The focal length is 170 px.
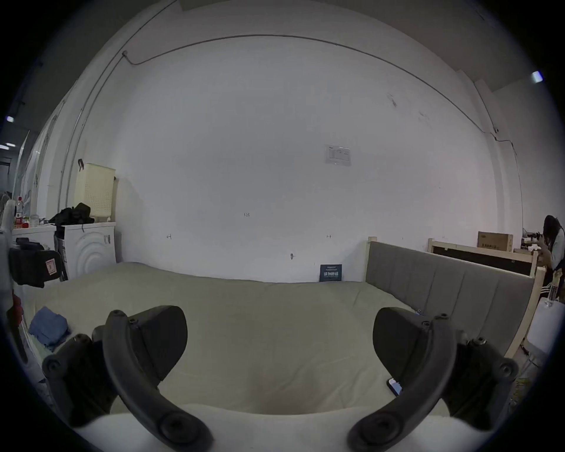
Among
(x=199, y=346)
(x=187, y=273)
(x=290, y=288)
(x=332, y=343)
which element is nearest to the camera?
(x=199, y=346)

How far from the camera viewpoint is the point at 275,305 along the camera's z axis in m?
0.781

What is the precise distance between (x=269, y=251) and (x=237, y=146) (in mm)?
827

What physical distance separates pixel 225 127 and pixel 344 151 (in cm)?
97.0

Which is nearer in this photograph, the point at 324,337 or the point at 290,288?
the point at 324,337

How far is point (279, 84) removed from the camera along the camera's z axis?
45.12 inches

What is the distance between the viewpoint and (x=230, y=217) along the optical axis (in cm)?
116.2

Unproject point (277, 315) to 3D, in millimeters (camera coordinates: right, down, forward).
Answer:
(-23, 402, 689)

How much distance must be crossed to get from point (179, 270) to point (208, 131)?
1.124m

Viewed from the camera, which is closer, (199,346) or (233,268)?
(199,346)

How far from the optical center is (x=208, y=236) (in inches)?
45.35

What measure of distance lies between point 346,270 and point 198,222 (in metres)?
1.192

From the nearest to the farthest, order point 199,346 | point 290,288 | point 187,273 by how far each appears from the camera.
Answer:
1. point 199,346
2. point 290,288
3. point 187,273

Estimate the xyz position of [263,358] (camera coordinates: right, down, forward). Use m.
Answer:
(-0.059, 0.411, 0.414)

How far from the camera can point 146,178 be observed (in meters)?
1.099

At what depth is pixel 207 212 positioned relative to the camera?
1147 mm

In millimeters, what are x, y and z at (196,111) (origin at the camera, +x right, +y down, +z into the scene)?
(-744, -987, 1093)

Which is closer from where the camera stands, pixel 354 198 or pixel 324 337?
pixel 324 337

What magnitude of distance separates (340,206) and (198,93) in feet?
5.298

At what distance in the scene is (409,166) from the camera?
4.127 feet

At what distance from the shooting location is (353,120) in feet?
3.971

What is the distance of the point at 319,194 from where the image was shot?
120.8 centimetres

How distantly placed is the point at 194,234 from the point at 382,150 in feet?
5.656
